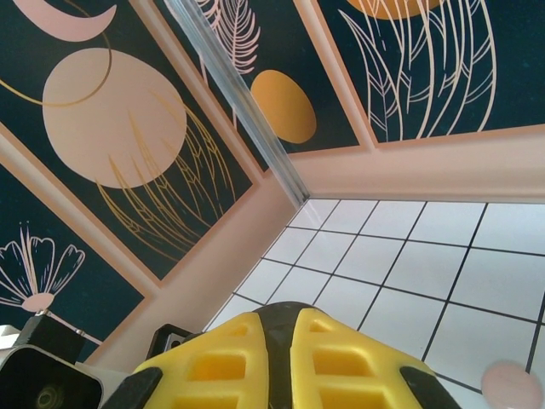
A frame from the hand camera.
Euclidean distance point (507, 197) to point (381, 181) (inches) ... 9.1
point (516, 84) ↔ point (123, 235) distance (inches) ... 26.3
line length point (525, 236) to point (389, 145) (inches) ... 10.5
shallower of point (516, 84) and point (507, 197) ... point (516, 84)
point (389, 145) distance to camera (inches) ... 25.0
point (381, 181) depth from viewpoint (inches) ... 27.9
